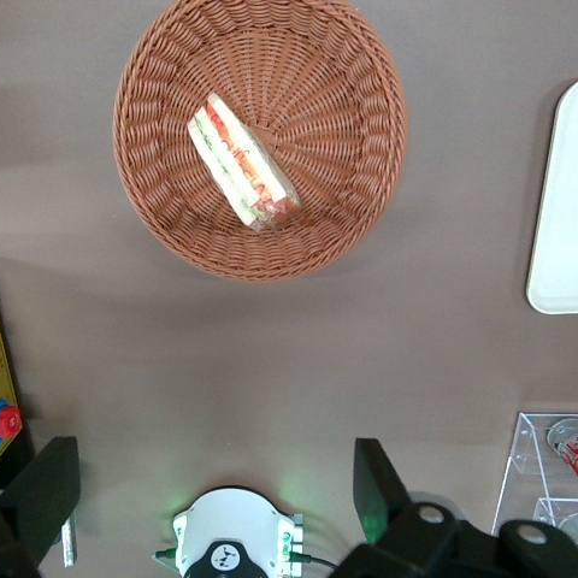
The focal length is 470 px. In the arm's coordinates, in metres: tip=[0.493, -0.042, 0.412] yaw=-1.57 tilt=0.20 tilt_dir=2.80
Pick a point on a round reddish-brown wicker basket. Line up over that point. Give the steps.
Round reddish-brown wicker basket: at (301, 69)
Going straight down, the gripper lands at: (265, 218)
Gap right in the picture ≈ 0.037 m
Gap up in the picture ≈ 0.157 m
Picture right, in the arm's axes = (cos(yaw), sin(yaw)) = (cos(-1.57), sin(-1.57)) = (0.001, -1.000)
Picture up, in the arm's axes = (-sin(yaw), cos(yaw)) = (1.000, 0.001)
Move = gap right * picture right + gap up * picture up = 0.037 * (0.001, -1.000) + 0.157 * (1.000, 0.001) = (0.157, -0.037) m
Target = tip + move = (0.493, -0.042) + (0.157, -0.037) = (0.650, -0.079) m
Distance to move = sqrt(0.157^2 + (-0.037)^2) = 0.161 m
Lined up before moving (within 0.02 m)? 0.161 >= 0.02, so no
